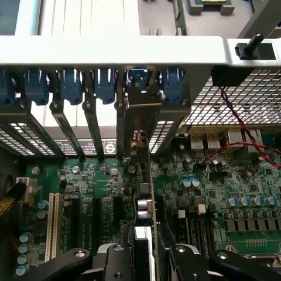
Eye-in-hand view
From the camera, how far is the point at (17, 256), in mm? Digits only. 203
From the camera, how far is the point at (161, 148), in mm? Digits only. 223
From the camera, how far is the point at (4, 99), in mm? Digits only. 131
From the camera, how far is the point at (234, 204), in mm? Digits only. 235
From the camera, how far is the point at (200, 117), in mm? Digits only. 213
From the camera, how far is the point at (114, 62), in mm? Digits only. 108
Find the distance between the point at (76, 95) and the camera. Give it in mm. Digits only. 134
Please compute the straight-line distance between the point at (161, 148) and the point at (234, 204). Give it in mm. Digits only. 94
